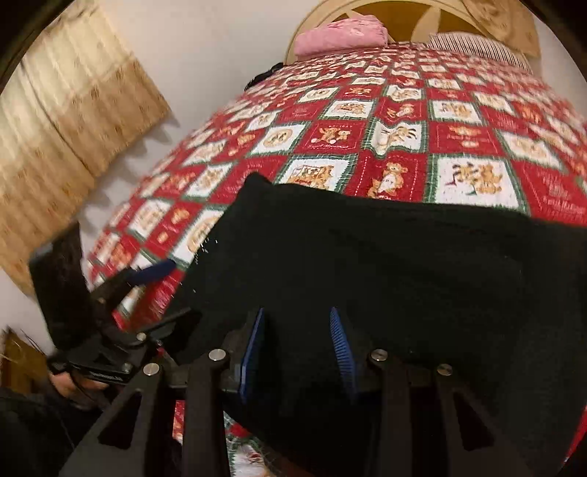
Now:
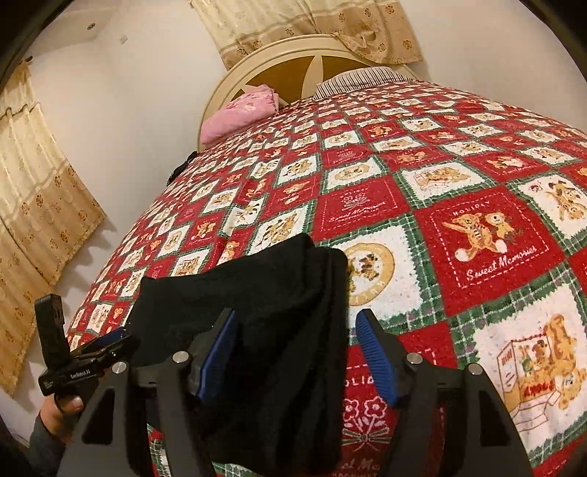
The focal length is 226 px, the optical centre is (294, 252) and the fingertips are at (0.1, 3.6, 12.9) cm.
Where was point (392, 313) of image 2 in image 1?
out of view
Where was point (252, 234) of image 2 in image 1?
[429, 165]
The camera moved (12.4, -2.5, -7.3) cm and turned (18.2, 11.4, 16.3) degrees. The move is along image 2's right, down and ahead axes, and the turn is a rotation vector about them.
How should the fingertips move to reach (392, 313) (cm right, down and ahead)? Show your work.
In image 1: out of view, so can't triangulate
Estimated depth ~ 11.1 cm
Right of the camera ~ 5.3 cm
Down from the camera ~ 3.3 cm
Offset = (right, down, depth) - fingertips = (5.3, 3.3, 11.1) - (0.1, 3.6, 12.9) = (5.2, -0.3, -1.8) cm
Would the fingertips close on that exact spot? no
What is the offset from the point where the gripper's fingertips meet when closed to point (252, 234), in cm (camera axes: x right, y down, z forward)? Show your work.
In image 1: (429, 165)
Lens distortion: too large to triangulate
Estimated depth ~ 29.0 cm
Right of the camera = (x - centre x) * depth / focal length = (252 - 294) * 29.0 / 226 = -5.4 cm
Down from the camera = (y - centre y) * depth / focal length = (234 - 252) * 29.0 / 226 = -2.3 cm
Offset = (right, down, depth) - fingertips = (-5.4, -2.3, 29.0) - (0.1, 3.6, 12.9) = (-5.5, -5.9, 16.1) cm
Would the fingertips close on that exact spot? no
